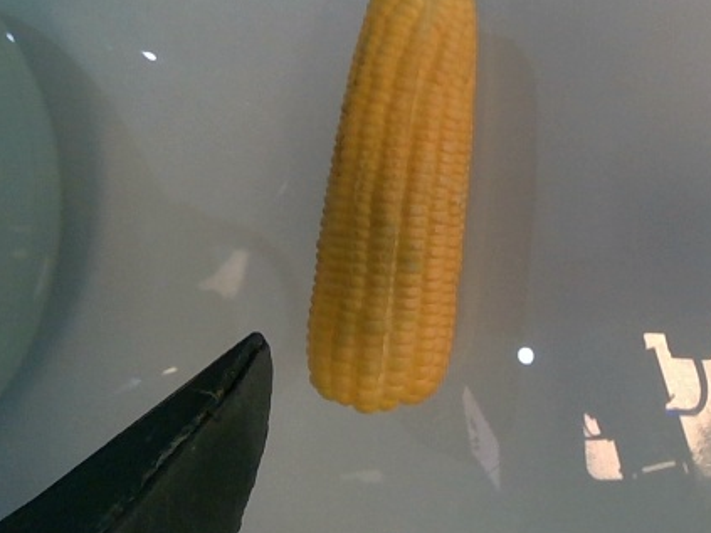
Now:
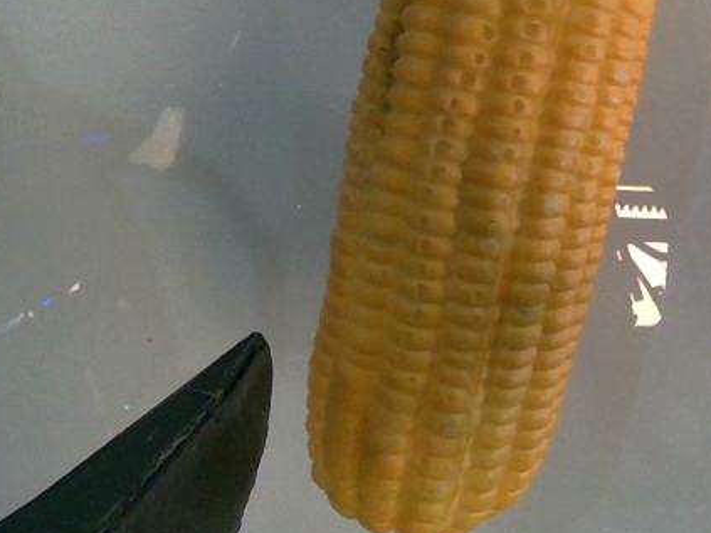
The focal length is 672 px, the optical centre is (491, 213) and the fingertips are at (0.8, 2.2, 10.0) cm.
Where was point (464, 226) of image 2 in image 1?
[373, 222]
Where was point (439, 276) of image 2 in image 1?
[364, 249]
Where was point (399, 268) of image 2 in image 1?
[345, 248]
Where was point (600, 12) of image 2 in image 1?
[431, 119]
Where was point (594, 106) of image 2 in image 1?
[435, 163]
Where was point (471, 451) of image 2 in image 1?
[387, 345]
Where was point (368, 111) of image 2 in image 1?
[332, 178]
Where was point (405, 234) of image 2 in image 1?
[347, 231]
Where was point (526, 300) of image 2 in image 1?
[409, 259]
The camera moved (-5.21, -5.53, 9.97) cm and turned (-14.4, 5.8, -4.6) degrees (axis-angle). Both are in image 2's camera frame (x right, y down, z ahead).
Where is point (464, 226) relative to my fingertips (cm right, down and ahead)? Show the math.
Match in image 1: (373, 222)
Lens distortion: small
With the camera's turn undone = (373, 222) rotated by (14.4, -5.8, 4.6) degrees = (303, 35)
Disparity in y = 35 − 226 = -191 px
Pixels from centre = 35 − 213 = -178 px
Depth = (focal length × move down − pixels from centre × move ahead) / disparity = (672 × (-5.53) − (-178) × 9.97) / (-191) = (-3716.16 − (-1774.66)) / (-191) = -1941.5 / (-191) = 10.2 cm
Right of the camera = (x − centre x) × depth / focal length = (464 − 491) × 10.2 / 672 = -0.4 cm
Down from the camera = (y − centre y) × depth / focal length = (226 − 213) × 10.2 / 672 = 0.2 cm
Offset = (right, down, depth) − fingertips = (-0.4, 0.2, 10.2) − (0.8, 2.2, 10.0) = (-1.2, -2.0, 0.2) cm
Is that point where the fingertips would close? maybe
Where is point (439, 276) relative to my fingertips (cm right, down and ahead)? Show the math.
Match in image 1: (364, 249)
Lens distortion: small
With the camera's turn undone = (364, 249) rotated by (14.4, -5.8, 4.6) degrees = (293, 63)
Disparity in y = 63 − 276 = -213 px
Pixels from centre = 63 − 213 = -150 px
Depth = (focal length × move down − pixels from centre × move ahead) / disparity = (672 × (-5.53) − (-150) × 9.97) / (-213) = (-3716.16 − (-1495.5)) / (-213) = -2220.66 / (-213) = 10.4 cm
Right of the camera = (x − centre x) × depth / focal length = (439 − 491) × 10.4 / 672 = -0.8 cm
Down from the camera = (y − centre y) × depth / focal length = (276 − 213) × 10.4 / 672 = 1.0 cm
Offset = (right, down, depth) − fingertips = (-0.8, 1.0, 10.4) − (0.8, 2.2, 10.0) = (-1.6, -1.2, 0.4) cm
Is that point where the fingertips would close? maybe
